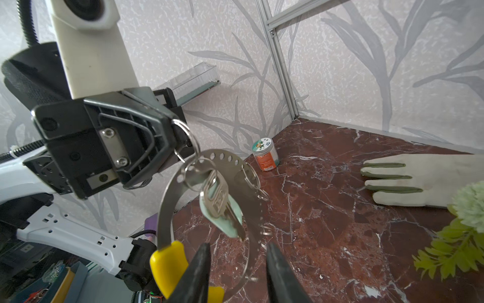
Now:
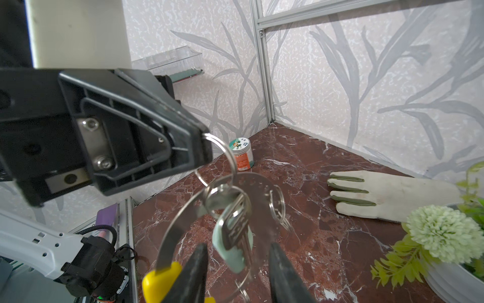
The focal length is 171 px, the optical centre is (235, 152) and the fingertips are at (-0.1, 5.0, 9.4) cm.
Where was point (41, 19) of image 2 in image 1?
[72, 66]
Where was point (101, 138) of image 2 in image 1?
[117, 143]
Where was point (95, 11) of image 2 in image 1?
[105, 50]
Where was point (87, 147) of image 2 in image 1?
[108, 151]
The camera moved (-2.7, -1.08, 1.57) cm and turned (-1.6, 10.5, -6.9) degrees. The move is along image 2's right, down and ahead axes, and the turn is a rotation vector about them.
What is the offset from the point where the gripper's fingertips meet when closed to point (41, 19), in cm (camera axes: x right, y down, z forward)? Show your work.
Same point in image 1: (72, 66)
Lens distortion: small, but non-square pixels can throw off triangulation
Estimated depth ≈ 8.5 cm
Right of the camera ≈ -9.7 cm
Down from the camera ≈ -6.2 cm
Offset = (right, down, depth) - fingertips = (-9.7, -6.2, 8.5) - (-0.1, 5.0, 9.4) = (-9.6, -11.2, -0.9) cm
Between the fingers? no
